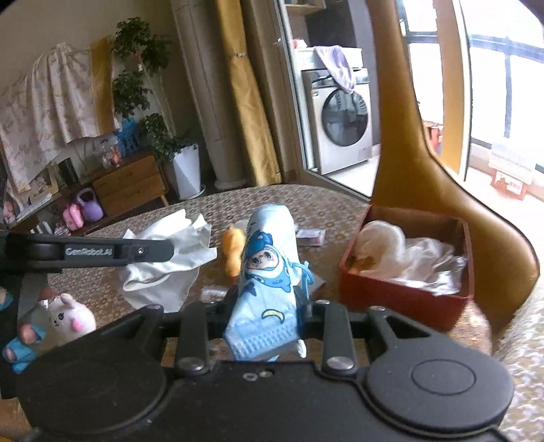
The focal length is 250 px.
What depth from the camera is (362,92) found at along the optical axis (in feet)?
5.433

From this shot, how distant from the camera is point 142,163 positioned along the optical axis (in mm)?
1554

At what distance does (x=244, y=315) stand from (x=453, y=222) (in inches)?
15.30

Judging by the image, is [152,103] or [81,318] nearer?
[81,318]

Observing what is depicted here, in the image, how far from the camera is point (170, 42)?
1287 mm

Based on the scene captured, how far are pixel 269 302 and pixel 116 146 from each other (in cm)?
195.5

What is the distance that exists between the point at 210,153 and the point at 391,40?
4.997ft

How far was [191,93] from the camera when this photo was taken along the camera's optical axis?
1.533 m

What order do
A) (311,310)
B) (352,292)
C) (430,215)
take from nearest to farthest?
(311,310), (352,292), (430,215)

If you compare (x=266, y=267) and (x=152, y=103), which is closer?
(x=266, y=267)

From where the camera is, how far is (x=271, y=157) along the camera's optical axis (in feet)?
5.469

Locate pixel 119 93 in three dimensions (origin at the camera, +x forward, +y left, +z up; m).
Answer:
(1.300, 1.000, 0.935)

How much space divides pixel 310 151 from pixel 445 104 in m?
1.160

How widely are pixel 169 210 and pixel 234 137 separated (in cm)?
115.6

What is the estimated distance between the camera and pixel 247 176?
183.2cm

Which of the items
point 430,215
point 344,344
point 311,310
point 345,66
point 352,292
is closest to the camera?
point 344,344

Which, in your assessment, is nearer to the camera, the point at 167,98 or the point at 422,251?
the point at 422,251

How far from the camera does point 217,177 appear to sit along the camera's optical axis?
1.909 metres

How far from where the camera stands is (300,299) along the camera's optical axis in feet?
0.350

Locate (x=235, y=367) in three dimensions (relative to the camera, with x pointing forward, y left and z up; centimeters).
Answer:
(5.6, 0.8, -3.3)

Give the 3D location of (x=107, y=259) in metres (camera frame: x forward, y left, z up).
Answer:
(0.130, 0.096, -0.016)

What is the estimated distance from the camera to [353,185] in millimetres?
1700

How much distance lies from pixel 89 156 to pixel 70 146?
0.650ft
